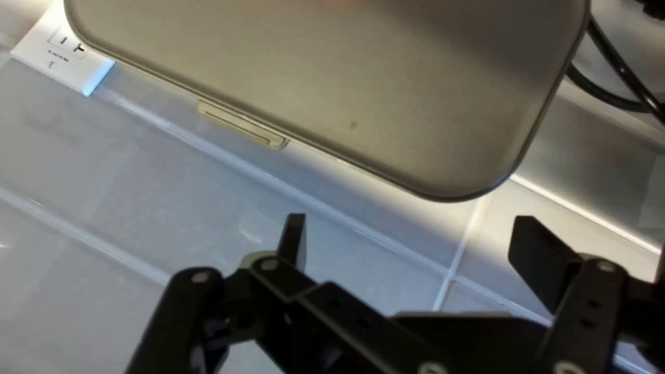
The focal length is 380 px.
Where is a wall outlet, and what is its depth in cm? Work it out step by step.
Position in the image: (63, 52)
Opposite edges: (34, 25), (100, 82)
Apparent size = √((100 - 34)² + (82 - 25)²) = 87 px
Actual size ≈ 7.3 cm
Distance = focal length · actual size / apparent size = 380 · 7.3 / 87 = 31.9 cm
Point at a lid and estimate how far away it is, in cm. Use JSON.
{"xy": [332, 98], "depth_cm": 16.6}
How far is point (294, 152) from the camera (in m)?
0.314
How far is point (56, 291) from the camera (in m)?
0.272
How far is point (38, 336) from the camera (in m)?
0.264
